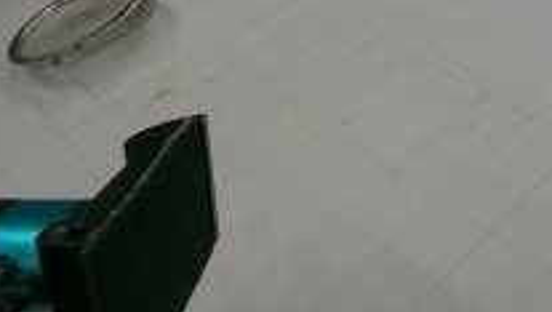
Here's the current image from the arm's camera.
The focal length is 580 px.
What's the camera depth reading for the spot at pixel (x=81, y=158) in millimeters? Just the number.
232
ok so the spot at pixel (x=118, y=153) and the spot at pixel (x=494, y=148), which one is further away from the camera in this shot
spot at pixel (x=118, y=153)
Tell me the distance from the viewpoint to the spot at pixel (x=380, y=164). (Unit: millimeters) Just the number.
187
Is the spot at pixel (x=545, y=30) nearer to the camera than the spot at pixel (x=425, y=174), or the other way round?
spot at pixel (x=425, y=174)
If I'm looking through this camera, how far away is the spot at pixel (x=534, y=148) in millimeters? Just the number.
173
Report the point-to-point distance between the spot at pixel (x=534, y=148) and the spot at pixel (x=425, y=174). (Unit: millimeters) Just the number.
36
